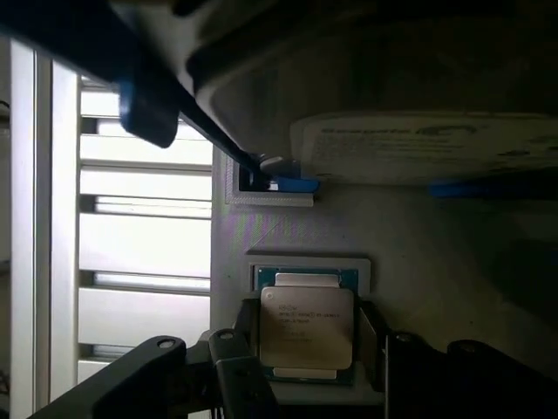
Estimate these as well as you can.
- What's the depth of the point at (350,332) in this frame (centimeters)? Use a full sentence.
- The distance between the lens and the point at (350,332) is 14.0 centimetres.
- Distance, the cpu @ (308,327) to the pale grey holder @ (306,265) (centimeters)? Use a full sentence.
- Measured point to point, the cpu @ (308,327) and the pale grey holder @ (306,265) are 2.7 centimetres apart.
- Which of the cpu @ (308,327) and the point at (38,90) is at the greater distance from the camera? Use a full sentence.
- Of the cpu @ (308,327) and the point at (38,90), the one with the larger depth is the point at (38,90).
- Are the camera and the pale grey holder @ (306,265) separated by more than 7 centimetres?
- yes
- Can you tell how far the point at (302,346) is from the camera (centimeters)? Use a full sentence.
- The z-distance from the camera to the point at (302,346) is 14.2 centimetres.
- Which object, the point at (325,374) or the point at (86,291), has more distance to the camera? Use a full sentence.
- Given the point at (325,374) and the point at (86,291), the farther one from the lens is the point at (86,291).
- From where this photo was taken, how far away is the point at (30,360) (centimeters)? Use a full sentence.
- The z-distance from the camera to the point at (30,360) is 18.1 centimetres.
